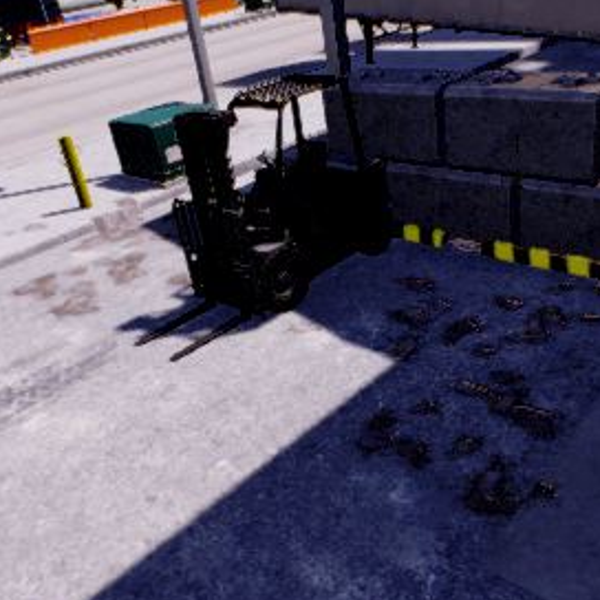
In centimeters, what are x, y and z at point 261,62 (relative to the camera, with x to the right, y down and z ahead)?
(-125, -823, 2560)

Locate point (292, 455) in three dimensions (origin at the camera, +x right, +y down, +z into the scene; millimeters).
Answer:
(-48, 1294, 5744)

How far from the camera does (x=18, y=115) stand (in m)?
22.8

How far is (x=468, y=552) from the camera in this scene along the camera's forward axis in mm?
4527

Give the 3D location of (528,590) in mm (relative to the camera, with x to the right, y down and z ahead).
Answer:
(1426, 1810, 4184)

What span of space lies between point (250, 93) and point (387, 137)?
2097 mm

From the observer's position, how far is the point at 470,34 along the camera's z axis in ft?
75.9

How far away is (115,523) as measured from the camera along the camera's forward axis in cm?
536

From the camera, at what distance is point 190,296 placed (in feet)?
28.9

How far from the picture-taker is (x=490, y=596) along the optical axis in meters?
4.19

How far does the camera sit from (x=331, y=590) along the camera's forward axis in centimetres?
445

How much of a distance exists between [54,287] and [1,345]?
4.87 feet

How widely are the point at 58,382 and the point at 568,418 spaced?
5022mm

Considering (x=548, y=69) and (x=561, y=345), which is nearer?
(x=561, y=345)

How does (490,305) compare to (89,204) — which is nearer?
(490,305)

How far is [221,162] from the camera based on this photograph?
7.32m

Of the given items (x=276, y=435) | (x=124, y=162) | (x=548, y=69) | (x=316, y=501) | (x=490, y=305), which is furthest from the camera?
(x=548, y=69)

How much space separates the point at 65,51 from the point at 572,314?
33444 mm

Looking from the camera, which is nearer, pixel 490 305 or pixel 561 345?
pixel 561 345

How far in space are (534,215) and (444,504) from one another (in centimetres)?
444

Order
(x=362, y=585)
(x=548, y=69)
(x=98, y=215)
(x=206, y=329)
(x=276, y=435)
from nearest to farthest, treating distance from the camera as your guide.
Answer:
1. (x=362, y=585)
2. (x=276, y=435)
3. (x=206, y=329)
4. (x=98, y=215)
5. (x=548, y=69)

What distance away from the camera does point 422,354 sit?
22.3 ft

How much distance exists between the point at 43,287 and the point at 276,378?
4.45 meters
